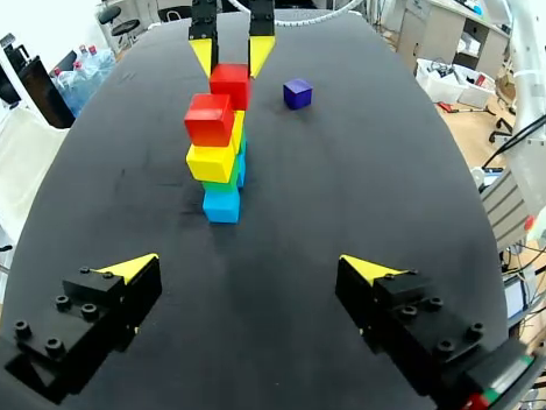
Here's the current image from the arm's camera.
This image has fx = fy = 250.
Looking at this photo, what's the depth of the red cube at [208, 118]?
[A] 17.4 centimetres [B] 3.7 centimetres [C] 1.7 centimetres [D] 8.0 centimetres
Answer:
[A]
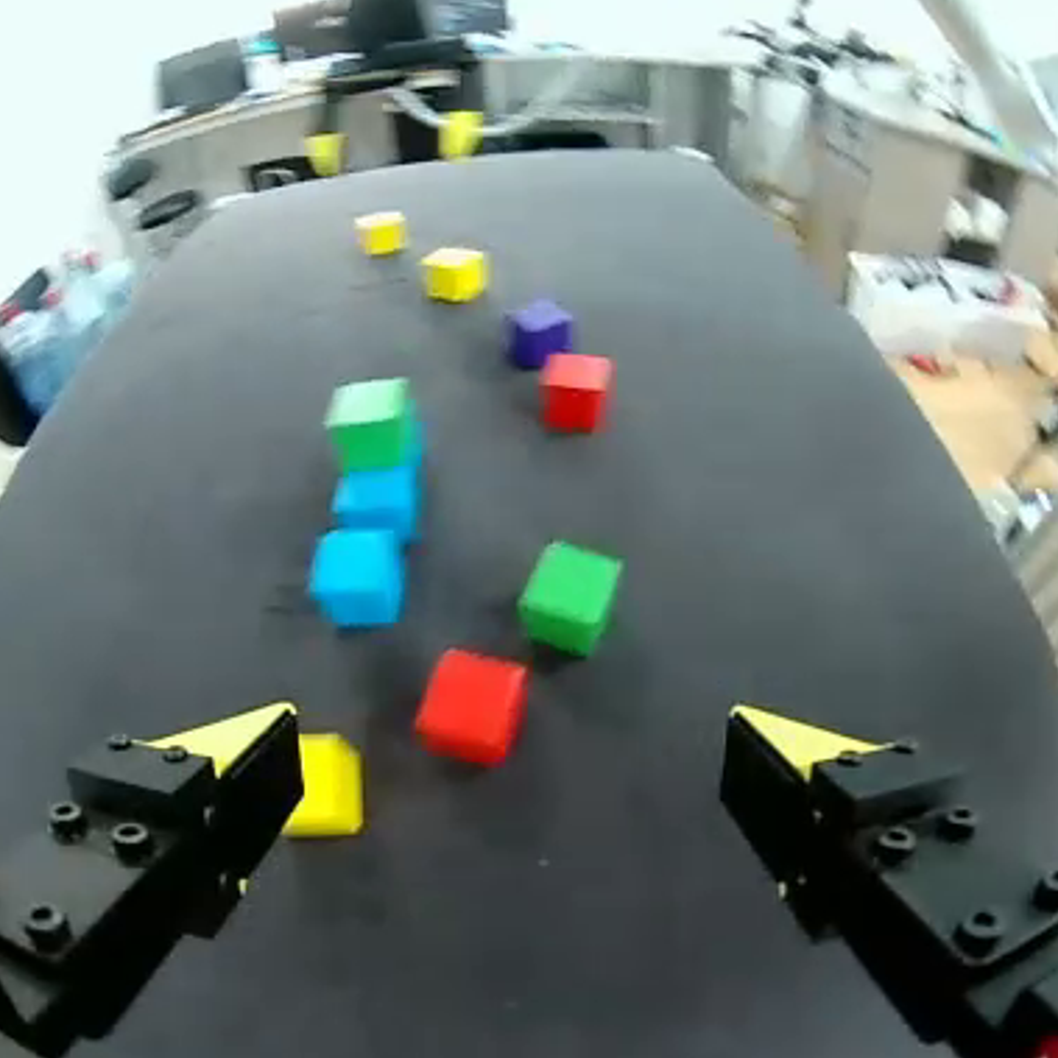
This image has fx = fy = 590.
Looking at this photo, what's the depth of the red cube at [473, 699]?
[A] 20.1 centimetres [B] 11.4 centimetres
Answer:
[A]
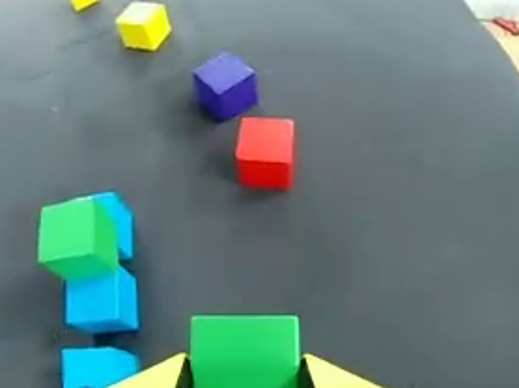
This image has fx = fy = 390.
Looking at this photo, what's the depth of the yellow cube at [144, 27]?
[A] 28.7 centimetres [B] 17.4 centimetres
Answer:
[A]
